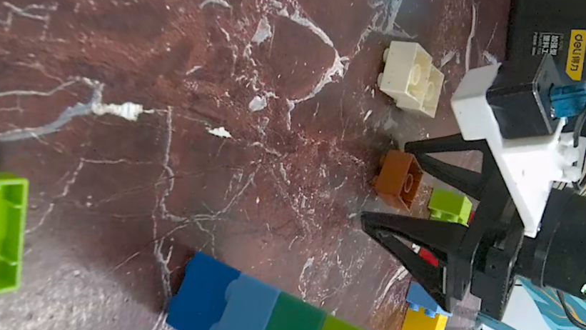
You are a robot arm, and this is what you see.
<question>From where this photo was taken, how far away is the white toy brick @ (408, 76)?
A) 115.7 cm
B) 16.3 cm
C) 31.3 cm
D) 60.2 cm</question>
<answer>C</answer>
